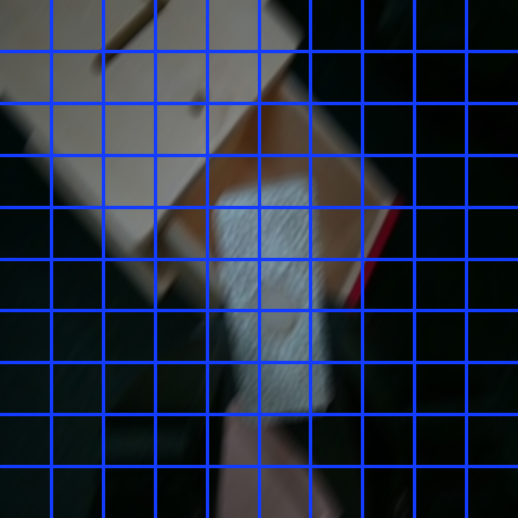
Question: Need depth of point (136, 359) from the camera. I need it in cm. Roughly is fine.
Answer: around 27 cm

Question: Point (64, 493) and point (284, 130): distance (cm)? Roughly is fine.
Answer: around 26 cm

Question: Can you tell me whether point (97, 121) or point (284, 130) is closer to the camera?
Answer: point (97, 121)

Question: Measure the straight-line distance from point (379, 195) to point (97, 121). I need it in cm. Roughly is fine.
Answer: around 18 cm

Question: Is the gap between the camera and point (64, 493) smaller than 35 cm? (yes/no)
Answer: yes

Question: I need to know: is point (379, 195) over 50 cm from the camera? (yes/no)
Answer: no

